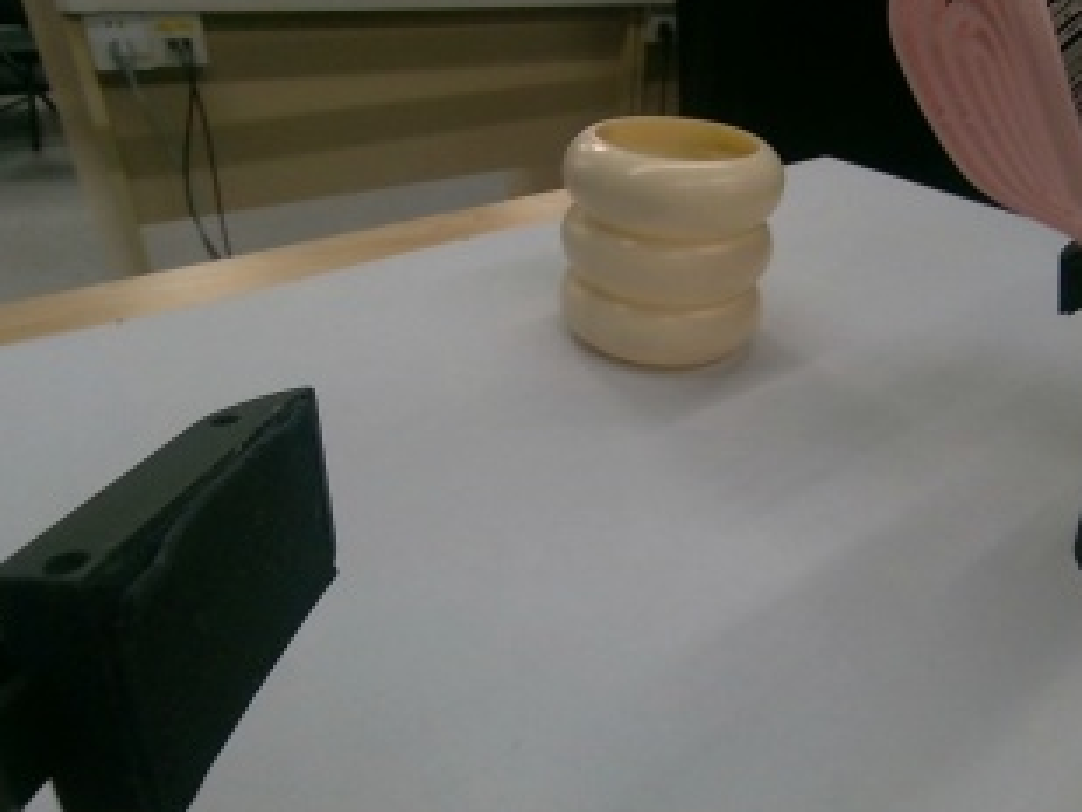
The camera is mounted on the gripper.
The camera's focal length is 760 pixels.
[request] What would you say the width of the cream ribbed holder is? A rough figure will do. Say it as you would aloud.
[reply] ten centimetres
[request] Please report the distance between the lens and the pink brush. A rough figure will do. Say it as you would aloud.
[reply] nineteen centimetres
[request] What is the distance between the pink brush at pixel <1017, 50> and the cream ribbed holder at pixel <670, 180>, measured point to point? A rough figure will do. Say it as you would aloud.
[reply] fifteen centimetres
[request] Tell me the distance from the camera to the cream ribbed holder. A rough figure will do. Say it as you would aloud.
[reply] thirty-one centimetres
